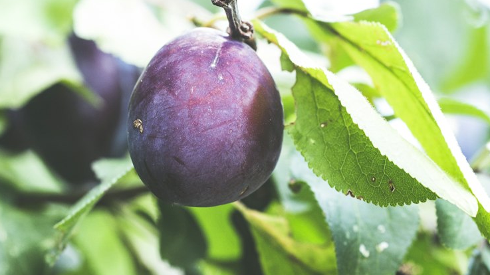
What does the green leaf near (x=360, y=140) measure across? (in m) Approximately 0.036 m.
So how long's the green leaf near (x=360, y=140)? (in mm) Roughly 64 mm.
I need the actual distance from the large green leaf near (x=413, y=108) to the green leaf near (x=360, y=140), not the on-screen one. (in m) Somewhere around 0.022 m.
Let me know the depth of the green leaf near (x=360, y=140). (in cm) Roughly 26.7 cm.
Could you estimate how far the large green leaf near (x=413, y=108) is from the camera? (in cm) Depth: 28.2 cm.
